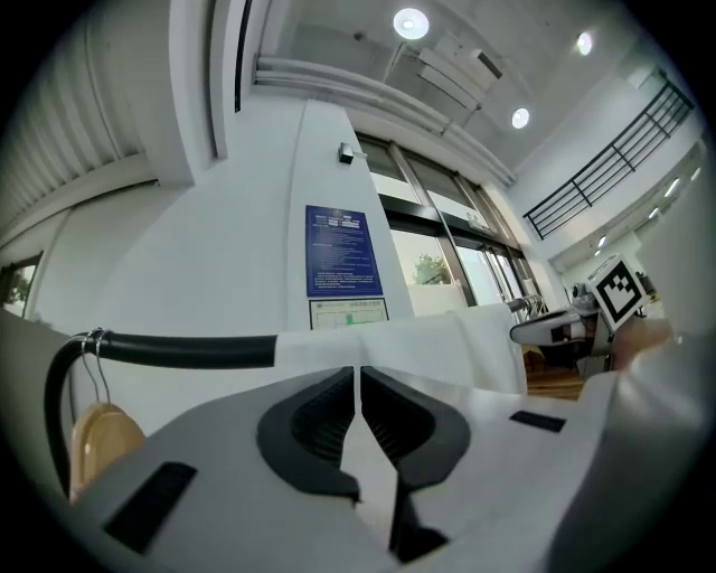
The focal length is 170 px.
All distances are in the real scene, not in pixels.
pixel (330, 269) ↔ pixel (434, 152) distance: 353 cm
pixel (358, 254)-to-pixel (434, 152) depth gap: 187 cm
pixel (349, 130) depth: 130 cm
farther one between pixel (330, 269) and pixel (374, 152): pixel (374, 152)
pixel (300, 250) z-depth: 63 cm
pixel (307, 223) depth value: 69 cm
